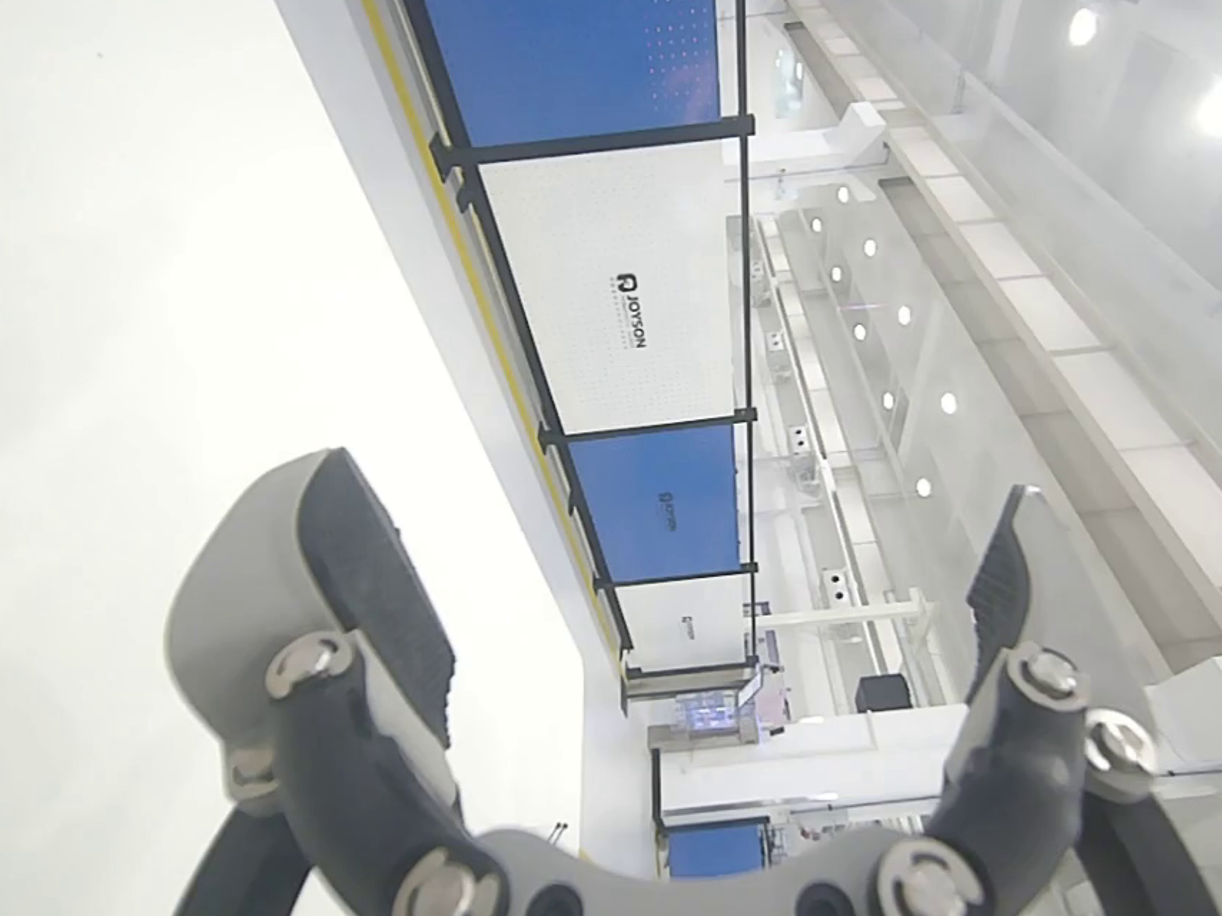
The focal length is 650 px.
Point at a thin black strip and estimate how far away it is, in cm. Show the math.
Location: (450, 156)
Opposite edges: (435, 156), (754, 129)
Apparent size = sqrt((754 - 435)^2 + (156 - 129)^2) = 320 px
True size: about 96.9 cm
Distance from the camera = focal length * true size / apparent size = 650 * 96.9 / 320 = 196.8 cm
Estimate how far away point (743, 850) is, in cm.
465.3
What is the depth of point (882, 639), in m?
5.937
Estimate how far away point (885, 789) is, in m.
4.337
